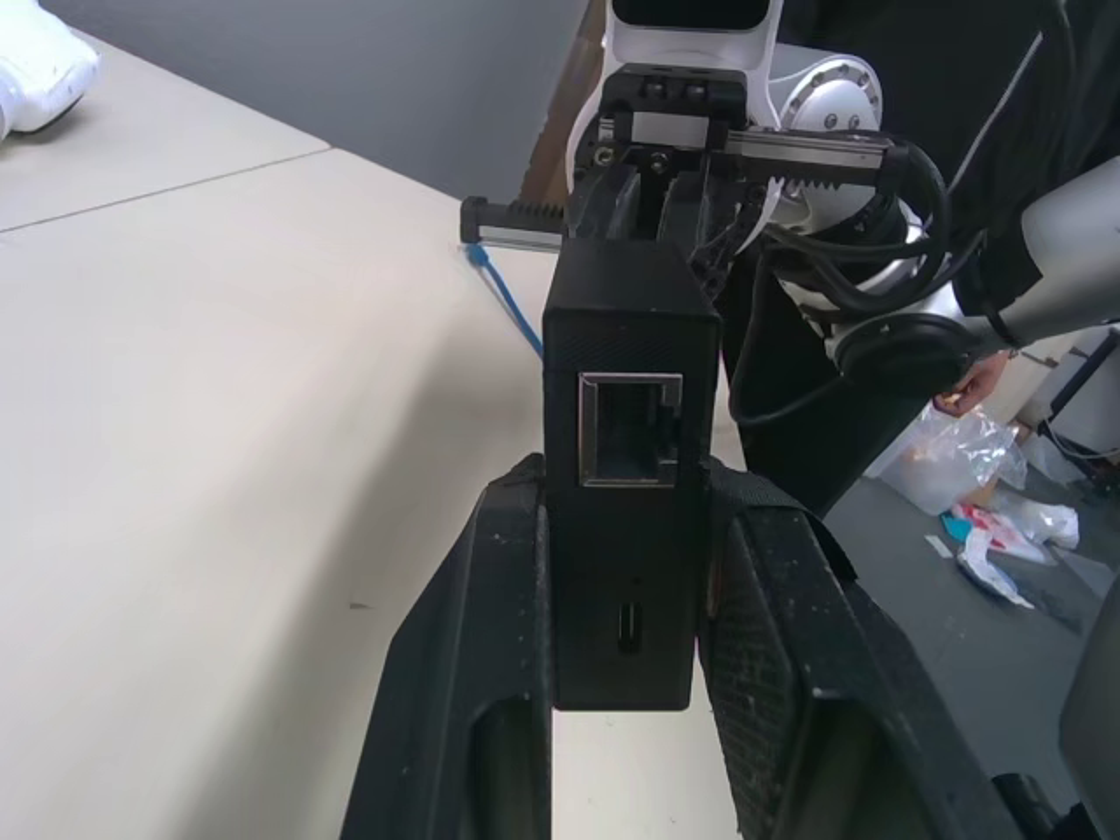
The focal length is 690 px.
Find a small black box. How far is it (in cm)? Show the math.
Position in the image: (632, 324)
Opposite edges: (546, 475), (706, 475)
Apparent size = 706 − 546 = 160 px
Physical size ≈ 1.9 cm
Distance from the camera = focal length × physical size / apparent size = 690 × 1.9 / 160 = 8.2 cm
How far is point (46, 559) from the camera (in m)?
0.190
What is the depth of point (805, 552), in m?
0.069
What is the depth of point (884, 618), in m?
0.064
